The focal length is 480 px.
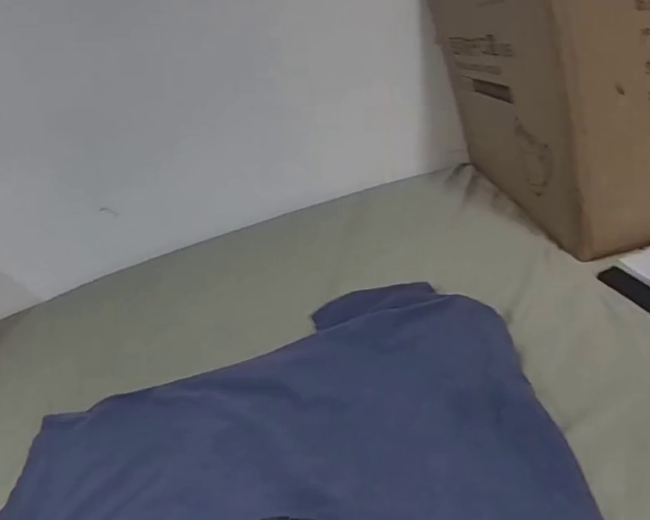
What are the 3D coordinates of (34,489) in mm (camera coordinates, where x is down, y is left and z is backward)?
(288, 373, -491)

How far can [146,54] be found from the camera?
1.05m

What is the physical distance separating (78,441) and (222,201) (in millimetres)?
757

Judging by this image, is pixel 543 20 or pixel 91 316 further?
pixel 91 316

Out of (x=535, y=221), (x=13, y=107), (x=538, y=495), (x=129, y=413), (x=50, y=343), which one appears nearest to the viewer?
(x=538, y=495)

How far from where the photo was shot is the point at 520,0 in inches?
22.22

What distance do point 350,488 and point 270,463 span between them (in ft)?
0.31

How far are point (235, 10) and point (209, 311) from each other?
2.315 feet

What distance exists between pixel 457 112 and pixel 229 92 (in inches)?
21.61

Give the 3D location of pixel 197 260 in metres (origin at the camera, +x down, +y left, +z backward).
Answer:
(-0.003, 0.296, -1.095)

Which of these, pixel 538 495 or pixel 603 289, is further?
pixel 603 289

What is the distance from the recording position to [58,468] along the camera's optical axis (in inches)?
20.45

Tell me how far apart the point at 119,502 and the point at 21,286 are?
3.640 ft

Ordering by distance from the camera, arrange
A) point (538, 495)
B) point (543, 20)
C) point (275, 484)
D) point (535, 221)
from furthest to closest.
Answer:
point (535, 221), point (543, 20), point (275, 484), point (538, 495)

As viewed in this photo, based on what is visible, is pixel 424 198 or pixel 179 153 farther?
pixel 179 153

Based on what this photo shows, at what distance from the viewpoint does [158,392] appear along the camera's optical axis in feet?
2.02

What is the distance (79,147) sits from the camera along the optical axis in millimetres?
1129

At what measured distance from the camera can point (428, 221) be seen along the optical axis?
88.8cm

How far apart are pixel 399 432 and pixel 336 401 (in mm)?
90

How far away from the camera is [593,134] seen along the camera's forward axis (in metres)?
0.55

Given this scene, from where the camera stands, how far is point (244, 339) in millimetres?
692

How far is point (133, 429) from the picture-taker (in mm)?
555

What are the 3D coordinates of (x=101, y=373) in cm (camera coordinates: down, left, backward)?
(18.5, 37.4, -73.2)
